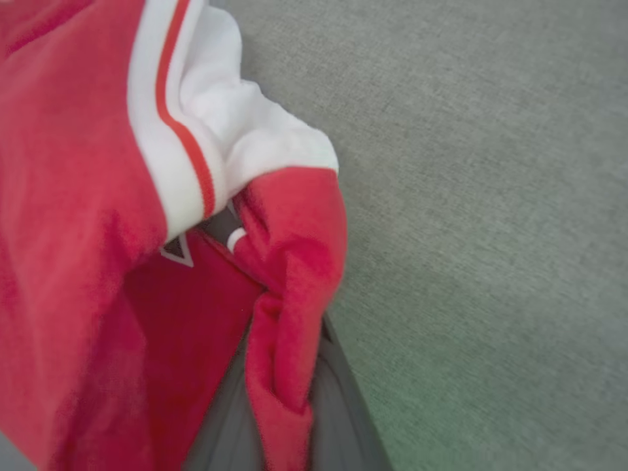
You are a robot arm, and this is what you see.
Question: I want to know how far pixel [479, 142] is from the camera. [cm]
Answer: Estimated at 14 centimetres.

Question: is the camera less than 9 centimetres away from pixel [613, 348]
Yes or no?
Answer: no

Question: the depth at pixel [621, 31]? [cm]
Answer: 15 centimetres or so.

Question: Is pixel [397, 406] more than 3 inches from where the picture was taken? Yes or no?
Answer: yes

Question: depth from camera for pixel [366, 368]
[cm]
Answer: Around 12 centimetres.

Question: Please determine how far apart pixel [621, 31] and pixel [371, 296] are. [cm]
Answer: I get 17 centimetres.

